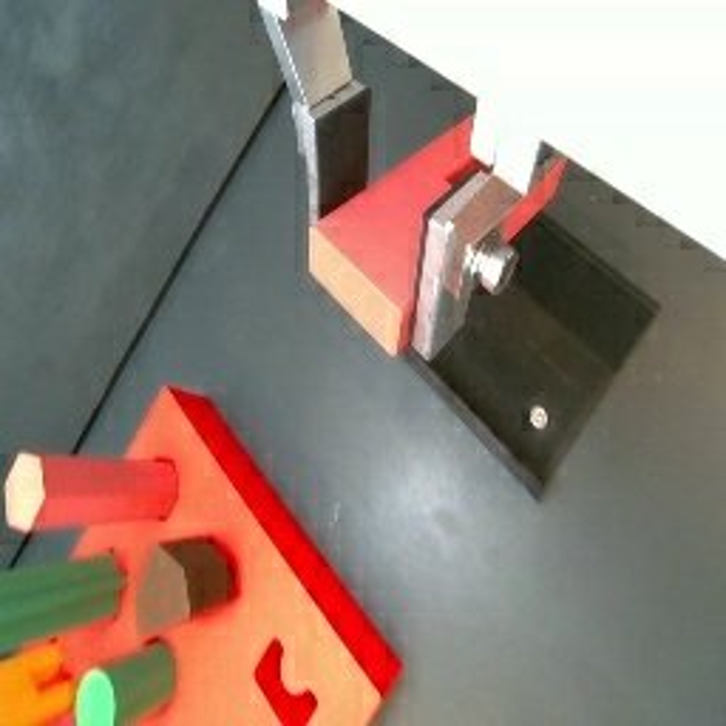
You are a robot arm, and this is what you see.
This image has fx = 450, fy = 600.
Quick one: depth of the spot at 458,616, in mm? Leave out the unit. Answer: 294
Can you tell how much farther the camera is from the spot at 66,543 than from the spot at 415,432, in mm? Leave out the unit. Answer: 106
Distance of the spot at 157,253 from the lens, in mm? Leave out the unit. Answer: 406
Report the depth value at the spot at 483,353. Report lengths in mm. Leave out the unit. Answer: 304
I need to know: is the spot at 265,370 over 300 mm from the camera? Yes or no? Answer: Yes
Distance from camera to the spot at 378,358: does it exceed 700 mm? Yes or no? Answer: No
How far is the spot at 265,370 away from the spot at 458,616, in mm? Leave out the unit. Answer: 204
